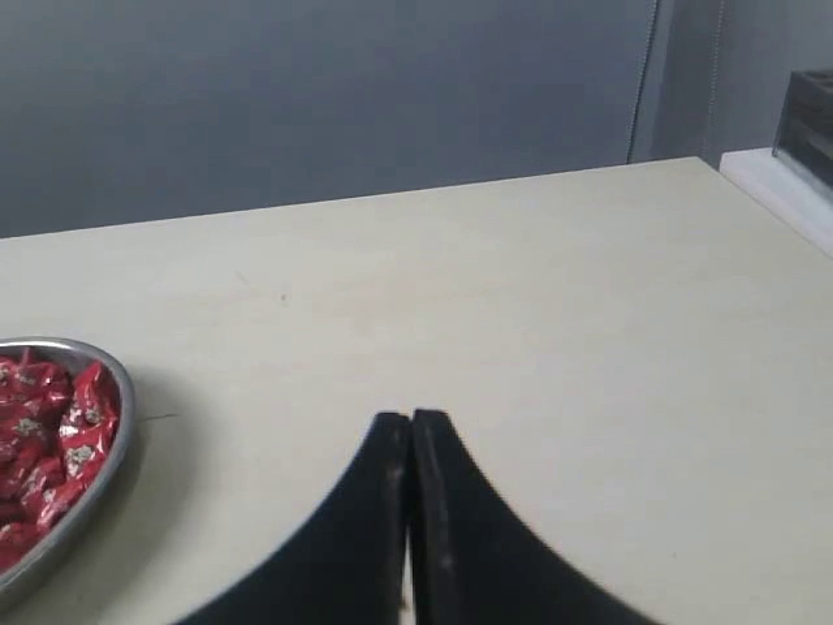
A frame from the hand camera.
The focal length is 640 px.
> Teleop check — nudging the hand 40cm forward, would it still be short of the steel bowl at 73,354?
no
> how much to nudge the hand left or right for the steel bowl at 73,354
22.7cm left
